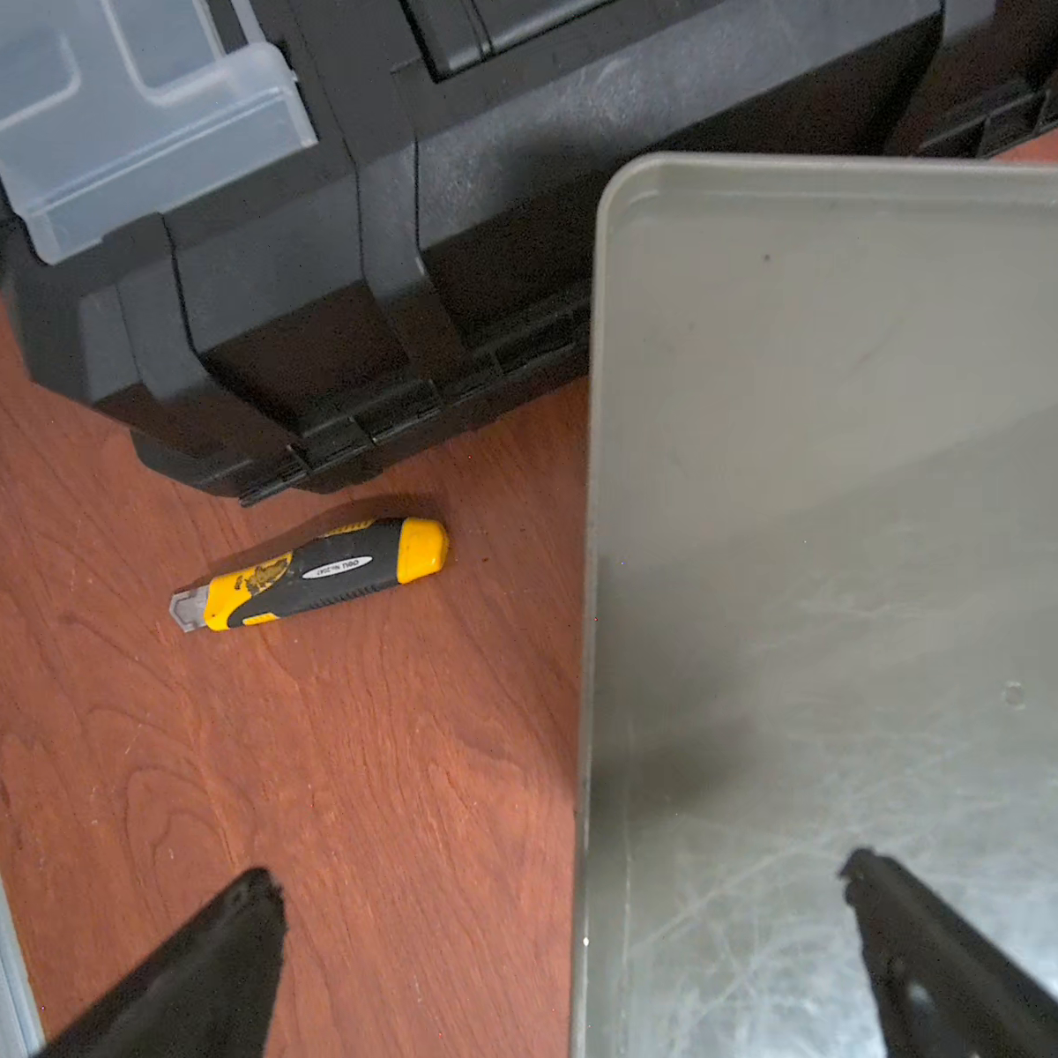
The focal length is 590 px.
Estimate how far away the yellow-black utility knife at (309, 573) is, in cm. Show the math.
Physical span ≈ 16.7 cm
Opposite edges: (171, 612), (446, 535)
Apparent span = √((446 − 171)² + (612 − 535)²) = 286 px
Depth = focal length × physical span / apparent span = 590 × 16.7 / 286 = 34.5 cm
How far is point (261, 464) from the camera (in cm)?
22.5
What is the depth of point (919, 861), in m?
0.128
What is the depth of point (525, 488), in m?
0.340
